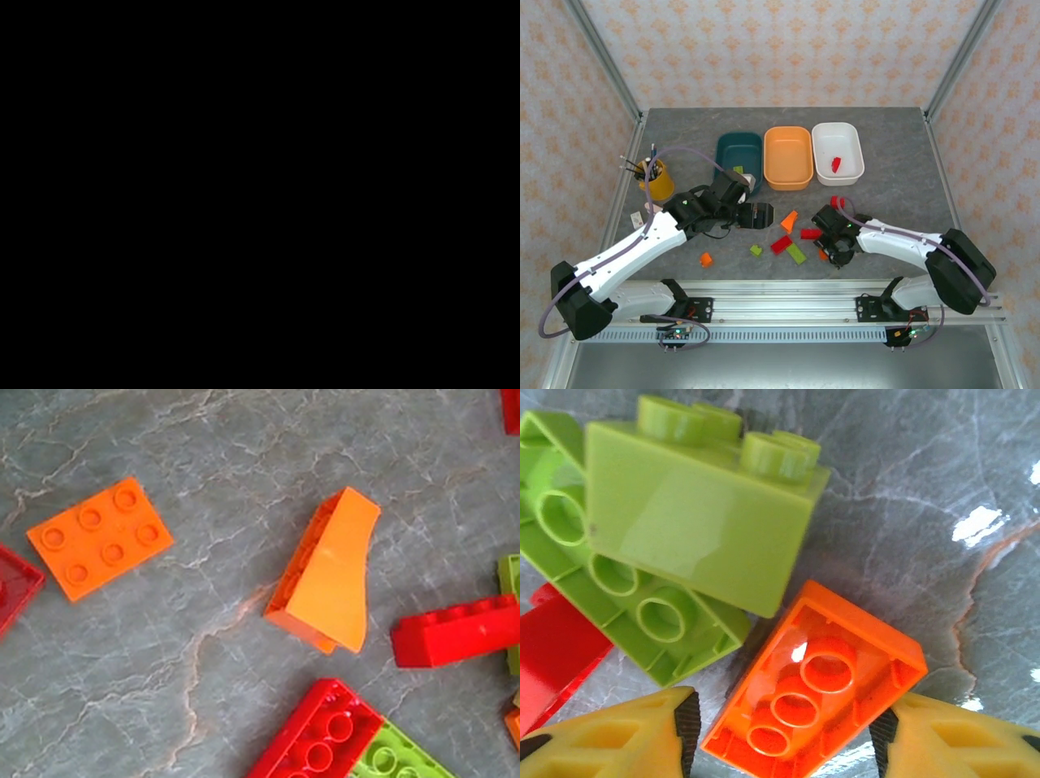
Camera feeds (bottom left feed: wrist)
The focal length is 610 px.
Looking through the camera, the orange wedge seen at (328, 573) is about 260mm away.
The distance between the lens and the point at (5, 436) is 260mm.
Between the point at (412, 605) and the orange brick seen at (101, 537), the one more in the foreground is the orange brick seen at (101, 537).
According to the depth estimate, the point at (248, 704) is 274mm from the camera.
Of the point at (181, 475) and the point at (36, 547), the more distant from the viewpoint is the point at (181, 475).
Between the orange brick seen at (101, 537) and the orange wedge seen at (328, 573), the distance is 94mm.
